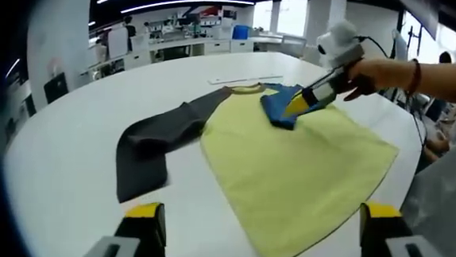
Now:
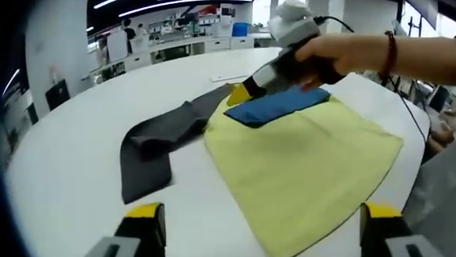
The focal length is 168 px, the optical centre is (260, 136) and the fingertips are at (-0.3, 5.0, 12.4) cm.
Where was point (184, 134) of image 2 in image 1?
[181, 136]
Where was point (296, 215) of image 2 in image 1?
[292, 219]
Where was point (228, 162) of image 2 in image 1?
[224, 165]
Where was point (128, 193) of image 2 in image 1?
[123, 192]
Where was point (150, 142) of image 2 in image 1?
[147, 141]
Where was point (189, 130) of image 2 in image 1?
[186, 131]
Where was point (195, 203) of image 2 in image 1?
[191, 204]
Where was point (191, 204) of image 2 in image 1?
[187, 205]
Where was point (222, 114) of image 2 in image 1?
[219, 118]
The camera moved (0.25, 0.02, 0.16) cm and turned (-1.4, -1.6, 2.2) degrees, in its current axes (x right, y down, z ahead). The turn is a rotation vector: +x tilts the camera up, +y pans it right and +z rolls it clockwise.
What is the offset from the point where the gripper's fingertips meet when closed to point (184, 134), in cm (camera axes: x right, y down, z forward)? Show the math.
In image 1: (181, 136)
Lens distortion: small
Without the rotation = (181, 136) rotated by (1.4, 1.6, -2.2) degrees = (187, 135)
Shift in x = 187 - 184 = 3 px, too small to triangulate
Depth by eye ~ 27.4 cm
Right of the camera ~ -13.3 cm
Down from the camera ~ -0.2 cm
Offset = (right, down, depth) - fingertips = (-13.3, -0.2, 27.4) - (-0.3, 5.0, 12.4) = (-13.0, -5.2, 15.0) cm
Between the fingers? no
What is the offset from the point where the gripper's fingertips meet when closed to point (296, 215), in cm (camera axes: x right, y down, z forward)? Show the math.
In image 1: (292, 219)
Lens distortion: too large to triangulate
Depth by eye ~ 17.7 cm
Right of the camera ~ 4.2 cm
Down from the camera ~ 9.2 cm
Offset = (right, down, depth) - fingertips = (4.2, 9.2, 17.7) - (-0.3, 5.0, 12.4) = (4.5, 4.2, 5.3) cm
Between the fingers? no
